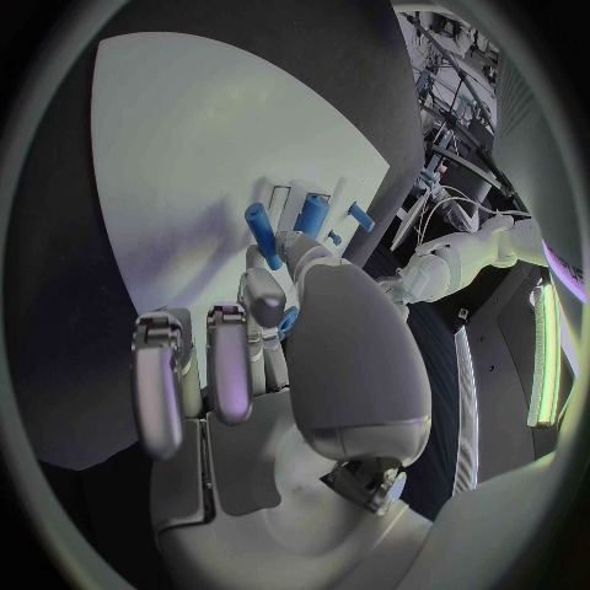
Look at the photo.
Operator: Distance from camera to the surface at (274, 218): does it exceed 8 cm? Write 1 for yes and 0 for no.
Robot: 1
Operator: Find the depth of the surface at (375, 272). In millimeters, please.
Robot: 1787 mm
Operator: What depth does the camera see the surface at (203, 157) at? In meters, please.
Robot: 0.080 m
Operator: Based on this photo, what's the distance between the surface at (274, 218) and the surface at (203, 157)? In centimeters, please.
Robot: 7.5 cm
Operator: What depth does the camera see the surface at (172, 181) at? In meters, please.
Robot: 0.075 m
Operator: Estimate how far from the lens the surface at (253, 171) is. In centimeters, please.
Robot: 11.1 cm
